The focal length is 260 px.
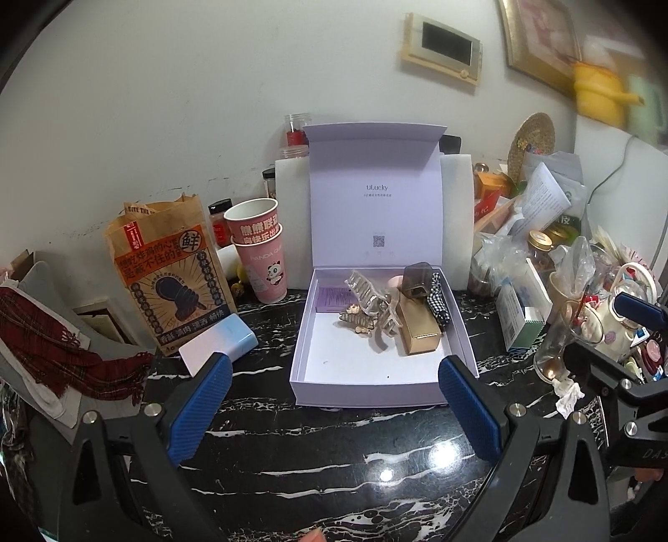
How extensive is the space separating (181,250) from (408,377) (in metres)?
0.358

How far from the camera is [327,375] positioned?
334 mm

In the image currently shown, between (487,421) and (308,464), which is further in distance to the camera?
(308,464)

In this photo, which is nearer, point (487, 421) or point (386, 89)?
point (487, 421)

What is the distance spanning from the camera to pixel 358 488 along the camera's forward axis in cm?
21.0

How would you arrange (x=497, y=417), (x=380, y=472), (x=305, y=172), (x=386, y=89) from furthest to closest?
(x=386, y=89) → (x=305, y=172) → (x=380, y=472) → (x=497, y=417)

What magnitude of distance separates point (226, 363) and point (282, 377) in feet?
0.841

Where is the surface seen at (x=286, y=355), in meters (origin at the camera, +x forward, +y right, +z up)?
(0.368, -0.070, -0.110)

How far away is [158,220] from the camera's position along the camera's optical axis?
26.9 cm

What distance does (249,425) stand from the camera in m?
0.279

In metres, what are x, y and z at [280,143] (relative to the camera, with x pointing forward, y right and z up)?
(0.526, -0.121, 0.324)

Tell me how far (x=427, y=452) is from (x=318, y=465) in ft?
0.417

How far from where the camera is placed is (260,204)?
411 mm

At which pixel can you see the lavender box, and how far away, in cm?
(378,390), 26.5 cm

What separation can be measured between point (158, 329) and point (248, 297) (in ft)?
0.626

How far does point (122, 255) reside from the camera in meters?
0.253

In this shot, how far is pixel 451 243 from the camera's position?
1.338ft

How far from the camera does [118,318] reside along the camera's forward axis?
705 millimetres
